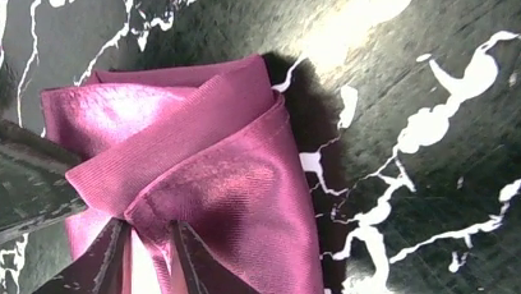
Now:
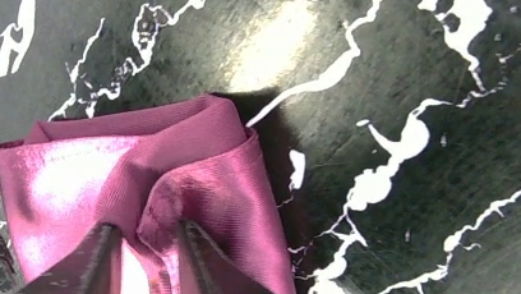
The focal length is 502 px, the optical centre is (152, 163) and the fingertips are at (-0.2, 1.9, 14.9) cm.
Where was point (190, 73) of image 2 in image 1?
[245, 3]
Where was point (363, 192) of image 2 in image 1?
[416, 133]
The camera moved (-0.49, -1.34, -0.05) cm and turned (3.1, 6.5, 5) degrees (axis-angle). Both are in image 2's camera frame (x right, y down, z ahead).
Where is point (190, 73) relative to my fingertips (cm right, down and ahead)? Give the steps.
In image 1: (245, 3)
Lens distortion: small
Corrected for the turn = (245, 3) rotated by (-3.1, -6.5, -5) degrees = (173, 29)
Disparity in y = 29 − 73 = -44 px
Pixels from centre = 29 − 163 = -134 px
Depth = (focal length × move down − pixels from centre × move ahead) / disparity = (502 × (-1.34) − (-134) × (-0.05)) / (-44) = (-672.68 − 6.7) / (-44) = -679.38 / (-44) = 15.4 cm
Right of the camera = (x − centre x) × depth / focal length = (190 − 152) × 15.4 / 502 = 1.2 cm
Down from the camera = (y − centre y) × depth / focal length = (73 − 163) × 15.4 / 502 = -2.8 cm
Offset = (right, down, depth) − fingertips = (1.2, -2.8, 15.4) − (-0.2, 1.9, 14.9) = (1.4, -4.7, 0.5) cm
Between the fingers? no
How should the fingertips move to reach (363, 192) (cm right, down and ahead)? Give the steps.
In image 1: (416, 133)
Lens distortion: small
Corrected for the turn = (416, 133) rotated by (-3.1, -6.5, -5) degrees = (344, 142)
Disparity in y = 142 − 192 = -50 px
Pixels from centre = 142 − 163 = -21 px
Depth = (focal length × move down − pixels from centre × move ahead) / disparity = (502 × (-1.34) − (-21) × (-0.05)) / (-50) = (-672.68 − 1.05) / (-50) = -673.73 / (-50) = 13.5 cm
Right of the camera = (x − centre x) × depth / focal length = (363 − 152) × 13.5 / 502 = 5.7 cm
Down from the camera = (y − centre y) × depth / focal length = (192 − 163) × 13.5 / 502 = 0.8 cm
Offset = (right, down, depth) − fingertips = (5.7, 0.8, 13.5) − (-0.2, 1.9, 14.9) = (5.9, -1.1, -1.4) cm
Between the fingers? no
